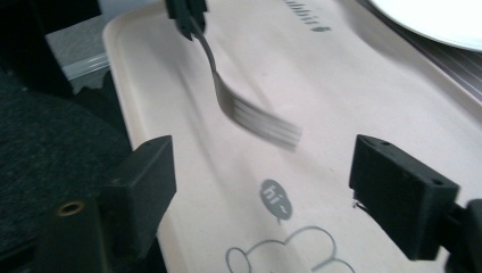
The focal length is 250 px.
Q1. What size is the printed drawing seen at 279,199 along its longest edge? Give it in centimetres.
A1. Around 3.2 centimeters.

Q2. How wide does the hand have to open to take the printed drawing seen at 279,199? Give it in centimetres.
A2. Around 1.7 centimeters.

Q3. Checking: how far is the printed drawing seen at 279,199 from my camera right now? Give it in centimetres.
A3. Around 18.2 centimeters.

